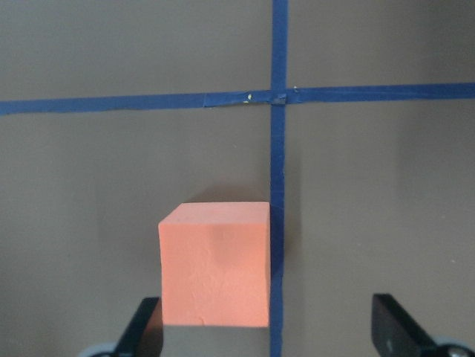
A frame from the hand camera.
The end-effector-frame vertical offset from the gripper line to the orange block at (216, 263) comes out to 1 cm up.
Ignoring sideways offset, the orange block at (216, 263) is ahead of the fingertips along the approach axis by 3 cm.
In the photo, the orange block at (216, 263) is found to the left of the gripper.
